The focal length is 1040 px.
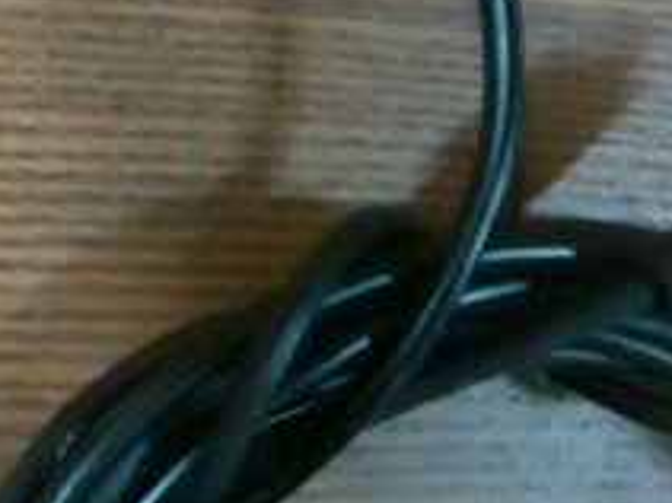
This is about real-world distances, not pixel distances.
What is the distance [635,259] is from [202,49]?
4.7 centimetres

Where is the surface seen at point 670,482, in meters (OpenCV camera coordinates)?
(0.037, 0.027, 0.135)

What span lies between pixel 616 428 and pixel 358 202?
0.041m

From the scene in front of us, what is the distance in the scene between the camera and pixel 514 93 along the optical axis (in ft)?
0.378

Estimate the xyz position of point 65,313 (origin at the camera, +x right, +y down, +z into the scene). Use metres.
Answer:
(-0.027, 0.006, 0.102)

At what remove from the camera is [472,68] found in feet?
0.398

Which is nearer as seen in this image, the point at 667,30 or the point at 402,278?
the point at 402,278

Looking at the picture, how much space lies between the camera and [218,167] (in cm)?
10.8

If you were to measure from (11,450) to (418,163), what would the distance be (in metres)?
0.054

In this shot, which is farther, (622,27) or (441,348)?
(622,27)

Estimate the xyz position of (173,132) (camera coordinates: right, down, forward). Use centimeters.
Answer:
(-1.7, -1.2, 10.6)

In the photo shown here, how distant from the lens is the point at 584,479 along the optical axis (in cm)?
13.0

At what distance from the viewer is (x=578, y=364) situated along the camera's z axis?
0.117 meters

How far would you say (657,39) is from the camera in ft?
0.432

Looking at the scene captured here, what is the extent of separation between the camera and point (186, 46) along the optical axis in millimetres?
106

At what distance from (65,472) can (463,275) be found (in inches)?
1.64

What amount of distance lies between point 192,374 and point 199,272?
15 mm

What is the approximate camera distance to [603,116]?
129 millimetres

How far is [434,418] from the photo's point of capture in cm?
12.1

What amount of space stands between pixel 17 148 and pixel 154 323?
0.023 metres

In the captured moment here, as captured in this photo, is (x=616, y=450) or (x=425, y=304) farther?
(x=616, y=450)
